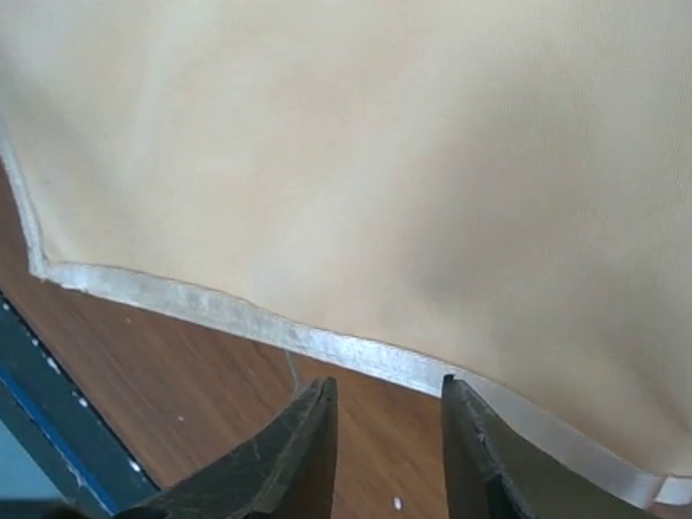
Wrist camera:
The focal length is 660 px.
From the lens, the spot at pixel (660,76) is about 12 cm away.
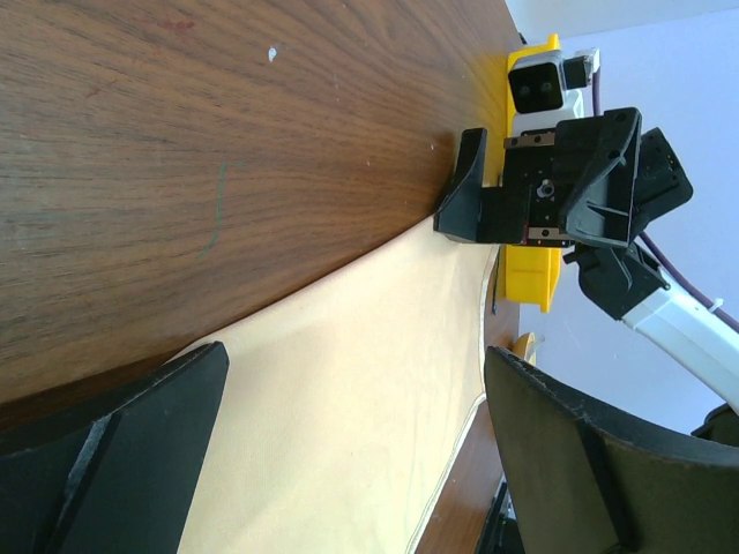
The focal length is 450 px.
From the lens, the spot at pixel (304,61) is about 19 cm away.
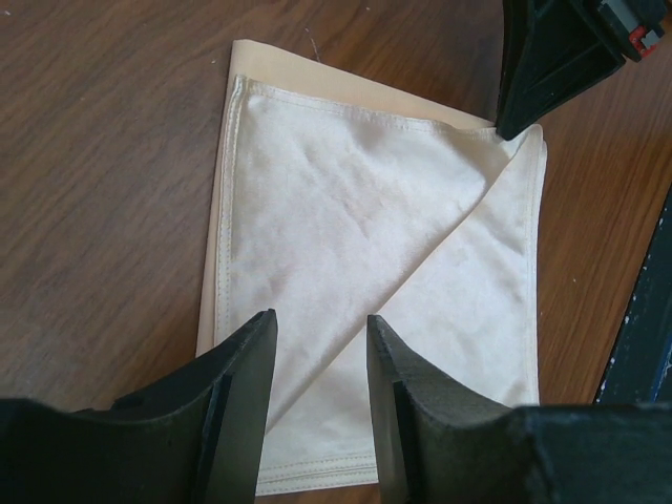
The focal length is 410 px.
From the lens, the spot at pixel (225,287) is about 22 cm away.
